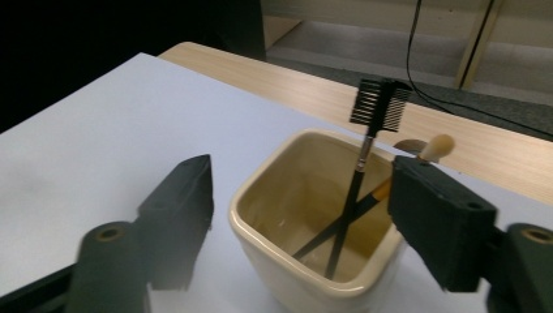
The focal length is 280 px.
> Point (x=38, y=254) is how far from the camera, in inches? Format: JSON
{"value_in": 11.1}
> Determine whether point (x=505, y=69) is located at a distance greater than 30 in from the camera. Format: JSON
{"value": true}
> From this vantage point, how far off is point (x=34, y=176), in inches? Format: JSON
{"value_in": 14.4}
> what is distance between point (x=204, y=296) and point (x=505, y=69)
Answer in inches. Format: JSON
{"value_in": 60.1}
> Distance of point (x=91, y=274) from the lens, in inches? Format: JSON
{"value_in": 2.0}
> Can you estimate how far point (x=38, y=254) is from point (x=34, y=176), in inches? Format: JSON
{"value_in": 5.3}
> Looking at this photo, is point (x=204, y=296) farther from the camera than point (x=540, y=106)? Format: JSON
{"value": false}
